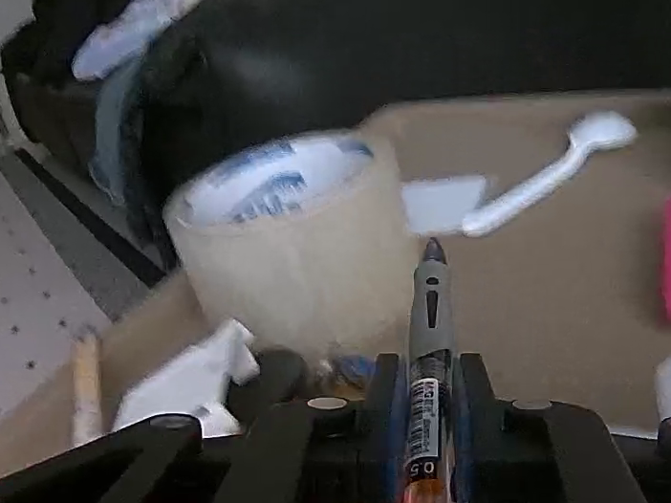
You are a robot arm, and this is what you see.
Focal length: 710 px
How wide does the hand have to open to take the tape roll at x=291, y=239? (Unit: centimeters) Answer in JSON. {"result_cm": 8.5}
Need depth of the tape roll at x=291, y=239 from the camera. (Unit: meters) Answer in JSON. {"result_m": 0.245}
